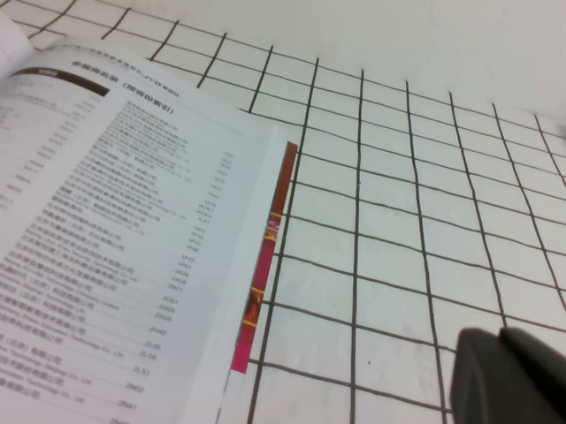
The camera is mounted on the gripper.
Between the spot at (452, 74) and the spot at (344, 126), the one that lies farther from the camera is the spot at (452, 74).
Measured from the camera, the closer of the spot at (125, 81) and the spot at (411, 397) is the spot at (411, 397).
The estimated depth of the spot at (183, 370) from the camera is 24.9 centimetres.
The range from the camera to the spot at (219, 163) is 37.2 centimetres.
